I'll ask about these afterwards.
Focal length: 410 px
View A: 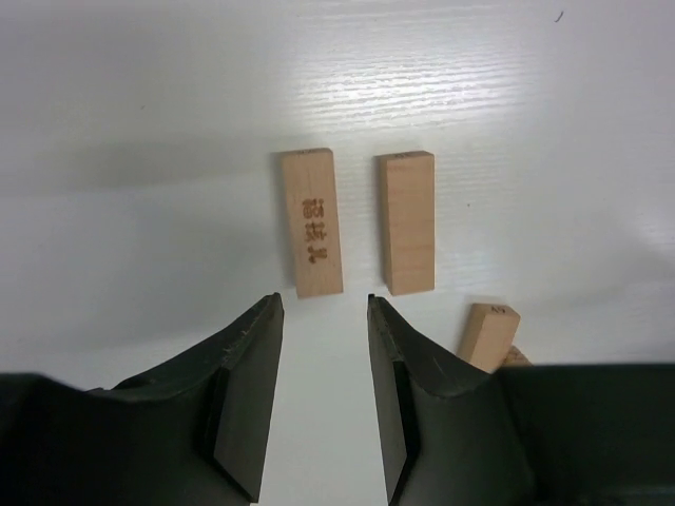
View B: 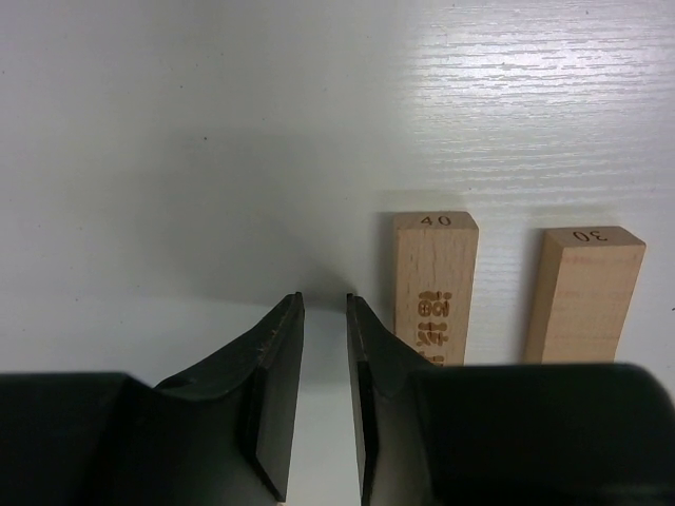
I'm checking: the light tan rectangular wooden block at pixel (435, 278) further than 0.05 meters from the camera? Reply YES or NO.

YES

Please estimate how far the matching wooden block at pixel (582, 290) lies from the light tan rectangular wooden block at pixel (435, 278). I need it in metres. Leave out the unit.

0.046

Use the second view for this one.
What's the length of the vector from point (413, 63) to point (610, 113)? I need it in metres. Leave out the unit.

0.059

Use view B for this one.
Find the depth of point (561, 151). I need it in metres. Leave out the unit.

0.123

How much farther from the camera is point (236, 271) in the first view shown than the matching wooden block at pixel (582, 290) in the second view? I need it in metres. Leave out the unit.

0.092

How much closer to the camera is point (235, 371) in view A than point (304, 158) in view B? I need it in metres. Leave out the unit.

0.044

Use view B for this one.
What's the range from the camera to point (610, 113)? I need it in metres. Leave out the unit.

0.118

